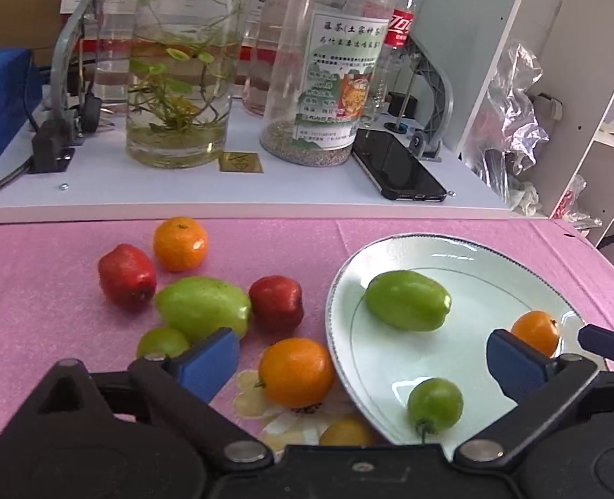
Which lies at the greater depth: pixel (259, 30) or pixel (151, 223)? Probably pixel (259, 30).
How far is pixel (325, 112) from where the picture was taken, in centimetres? It's about 34.0 centimeters away.
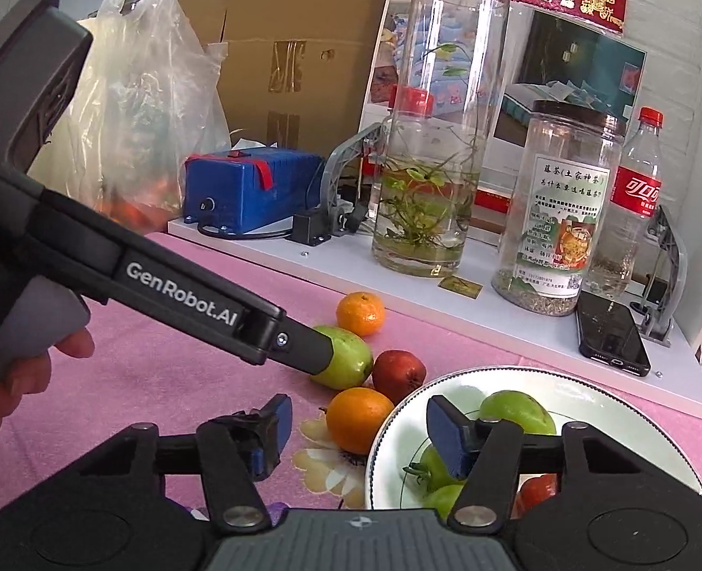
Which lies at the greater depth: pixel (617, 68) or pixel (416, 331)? Probably pixel (617, 68).
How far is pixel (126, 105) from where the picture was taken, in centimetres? It's about 34.9 centimeters away.
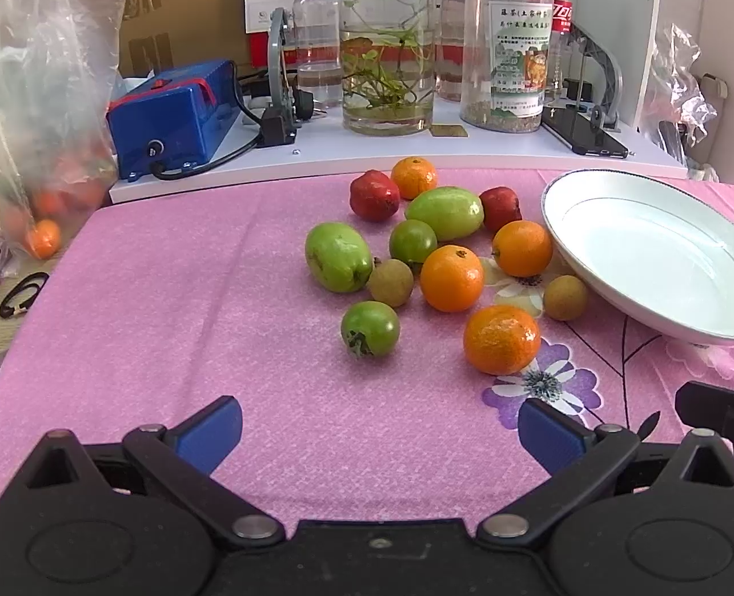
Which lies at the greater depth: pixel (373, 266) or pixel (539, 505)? Probably pixel (373, 266).
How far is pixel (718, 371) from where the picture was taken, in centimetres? It's about 18.8 centimeters away.
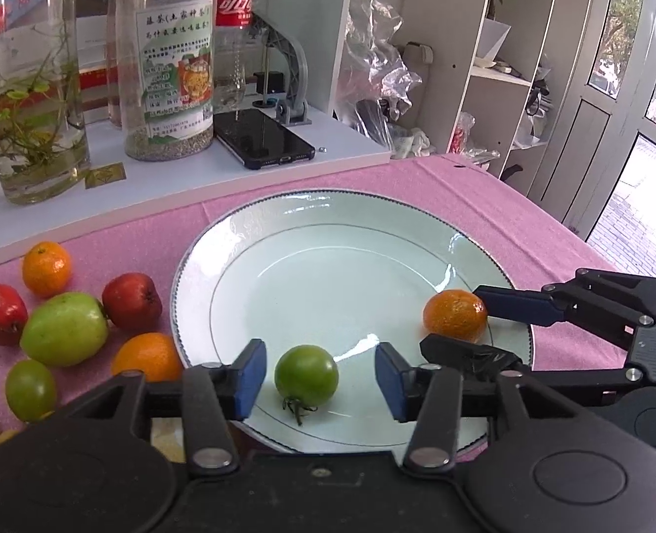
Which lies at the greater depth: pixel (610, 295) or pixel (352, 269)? Probably pixel (352, 269).
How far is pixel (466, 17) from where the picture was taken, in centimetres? It's about 53.5 centimeters away.
